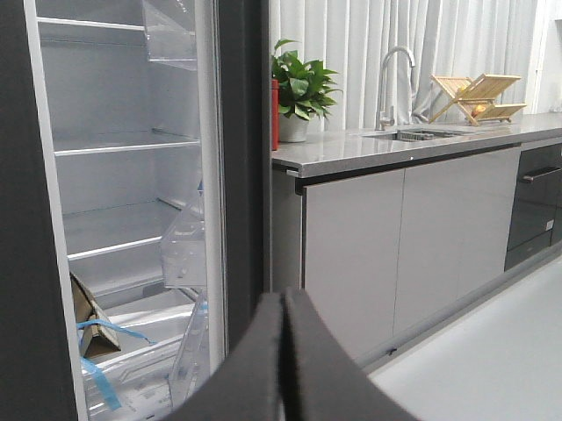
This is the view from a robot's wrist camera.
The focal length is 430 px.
What's the camera's distance to the surface at (349, 301)? I need it in meters. Number only.
=> 1.42
I'd like to know which is nearer the camera: the surface at (464, 402) or the surface at (302, 181).
=> surface at (302, 181)
How far would I have to move to get from the surface at (335, 203) to the surface at (349, 301) in a straight line? I need it in meters. Number only.
=> 0.35
the depth at the surface at (340, 176)? I need it in meters. Number only.
=> 1.33
